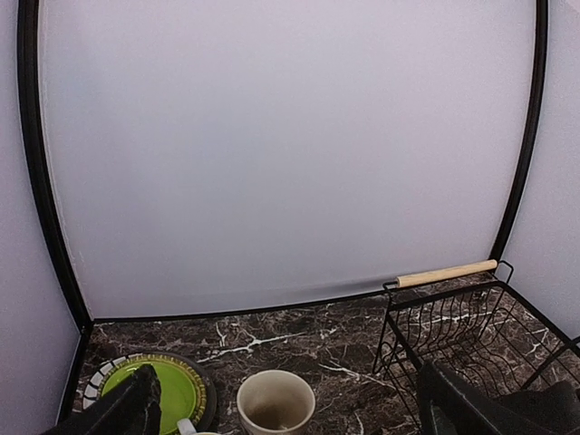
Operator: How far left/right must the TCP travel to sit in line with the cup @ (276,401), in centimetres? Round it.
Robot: left by 1
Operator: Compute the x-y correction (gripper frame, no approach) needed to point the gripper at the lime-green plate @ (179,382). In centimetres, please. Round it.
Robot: left by 17 and down by 32
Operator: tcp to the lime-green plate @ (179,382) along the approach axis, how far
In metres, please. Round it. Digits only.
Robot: 0.22
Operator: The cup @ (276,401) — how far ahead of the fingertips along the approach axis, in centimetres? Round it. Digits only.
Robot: 18
